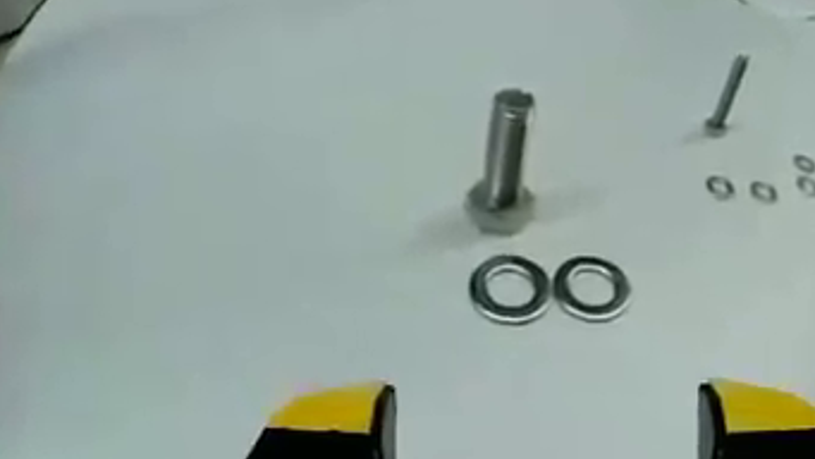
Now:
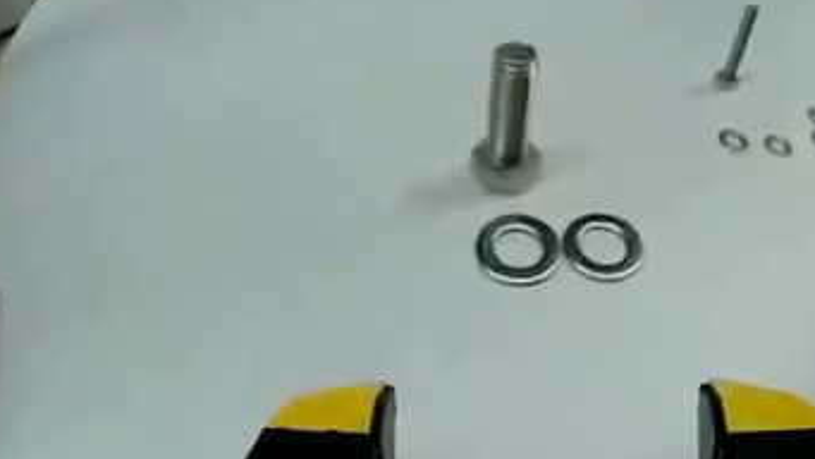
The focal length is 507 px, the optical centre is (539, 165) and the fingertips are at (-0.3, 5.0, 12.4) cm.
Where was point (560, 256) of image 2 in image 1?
[550, 297]
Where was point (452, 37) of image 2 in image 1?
[449, 77]
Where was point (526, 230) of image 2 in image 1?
[519, 271]
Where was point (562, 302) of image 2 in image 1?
[553, 341]
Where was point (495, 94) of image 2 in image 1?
[493, 139]
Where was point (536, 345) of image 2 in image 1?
[527, 381]
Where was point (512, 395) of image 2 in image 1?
[504, 427]
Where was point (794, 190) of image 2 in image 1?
[779, 235]
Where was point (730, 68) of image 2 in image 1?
[719, 115]
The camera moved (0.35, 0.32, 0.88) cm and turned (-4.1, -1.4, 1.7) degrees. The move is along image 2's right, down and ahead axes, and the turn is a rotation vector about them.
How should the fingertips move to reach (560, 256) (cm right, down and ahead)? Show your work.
Same point in image 1: (550, 297)
Lens distortion: small
With the camera's turn undone = (550, 297) rotated by (4.1, 1.4, -1.7) degrees = (565, 258)
Disparity in x = 565 - 560 = 5 px, too small to triangulate
Depth ≈ 21.5 cm
Right of the camera = (x - centre x) × depth / focal length = (560 - 539) × 21.5 / 507 = 0.9 cm
Down from the camera = (y - centre y) × depth / focal length = (256 - 165) × 21.5 / 507 = 3.9 cm
Offset = (right, down, depth) - fingertips = (0.9, 3.9, 21.5) - (-0.3, 5.0, 12.4) = (1.2, -1.1, 9.1) cm
Between the fingers? no
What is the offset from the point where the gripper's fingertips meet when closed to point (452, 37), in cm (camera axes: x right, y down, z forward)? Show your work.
Same point in image 1: (449, 77)
Lens distortion: small
With the camera's turn undone = (449, 77) rotated by (4.1, 1.4, -1.7) degrees = (457, 42)
Disparity in x = 457 - 452 = 5 px, too small to triangulate
Depth ≈ 33.7 cm
Right of the camera ≈ -6.0 cm
Down from the camera ≈ -8.8 cm
Offset = (right, down, depth) - fingertips = (-6.0, -8.8, 33.7) - (-0.3, 5.0, 12.4) = (-5.7, -13.8, 21.3) cm
Between the fingers? no
